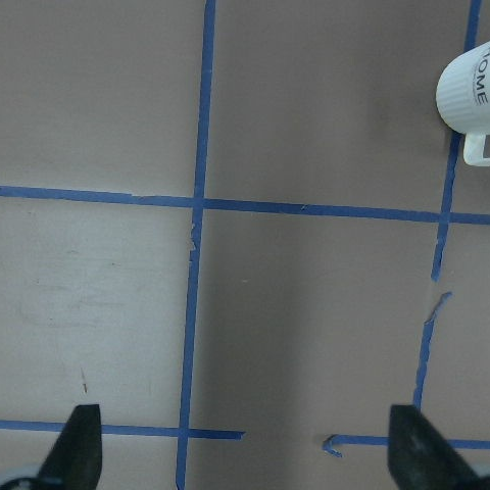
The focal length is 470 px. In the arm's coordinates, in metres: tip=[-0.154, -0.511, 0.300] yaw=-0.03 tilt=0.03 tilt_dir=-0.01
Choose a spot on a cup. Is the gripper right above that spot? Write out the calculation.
Cup: pixel (482, 92)
Spot straight below the gripper: (211, 270)
Gap right in the picture ≈ 0.213 m
Gap up in the picture ≈ 0.147 m
Picture right, in the arm's axes = (cos(yaw), sin(yaw)) = (cos(-0.03), sin(-0.03)) = (1.000, -0.030)
Picture up, in the arm's axes = (-sin(yaw), cos(yaw)) = (0.030, 1.000)
Move = gap right · picture right + gap up · picture up = 0.213 · (1.000, -0.030) + 0.147 · (0.030, 1.000) = (0.217, 0.141) m
Goal = tip + move = (-0.154, -0.511) + (0.217, 0.141) = (0.063, -0.370) m
Distance to move = √(0.217² + 0.141²) = 0.259 m
Lined up (within 0.02 m)? 0.259 ≥ 0.02, so no
